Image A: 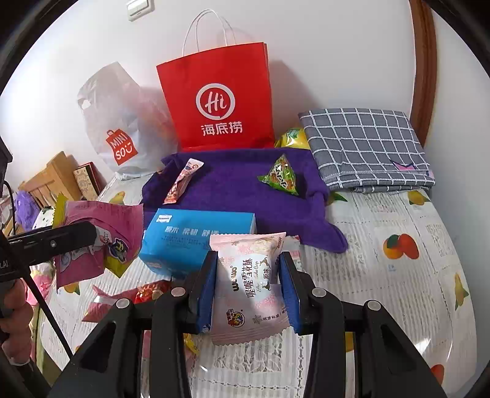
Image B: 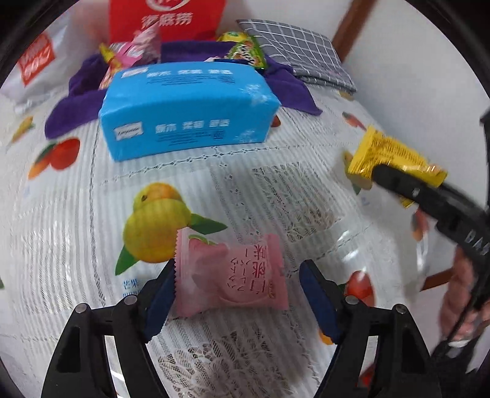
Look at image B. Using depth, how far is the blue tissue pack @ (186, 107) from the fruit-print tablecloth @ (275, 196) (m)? Roughly 0.106 m.
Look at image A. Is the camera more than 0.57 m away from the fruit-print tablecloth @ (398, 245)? no
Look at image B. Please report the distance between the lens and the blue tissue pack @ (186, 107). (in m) Its depth is about 0.124 m.
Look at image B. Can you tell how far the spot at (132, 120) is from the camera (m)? Roughly 0.113 m from the viewpoint.
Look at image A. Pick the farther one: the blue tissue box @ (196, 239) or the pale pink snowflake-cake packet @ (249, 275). I'd go with the blue tissue box.
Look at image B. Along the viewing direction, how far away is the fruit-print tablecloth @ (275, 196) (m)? Its depth is about 0.164 m.
